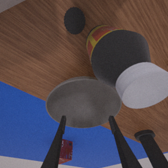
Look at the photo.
Q: From where this photo was taken, how far away is the bowl at column 83, row 102 in inches? Reply in plain English.
A: Looks like 11.0 inches.
Q: From where this photo was taken, how far away is point column 113, row 22 in inches? Reply in plain English.
A: Looks like 6.6 inches.
Q: From where this photo was taken, how far away is the cap at column 74, row 20 in inches? Reply in plain English.
A: Looks like 5.8 inches.
Q: From where this photo was taken, how far away is the bottle at column 122, row 55 in inches? Reply in plain English.
A: Looks like 2.7 inches.
Q: From where this photo was taken, how far away is point column 111, row 77 in inches? Reply in plain English.
A: Looks like 2.9 inches.
Q: From where this photo was taken, how far away is point column 103, row 16 in inches? Reply in plain English.
A: Looks like 6.4 inches.
Q: Between point column 96, row 100 and point column 161, row 33, which is at greater depth? Reply in plain English.
A: Looks like point column 96, row 100.
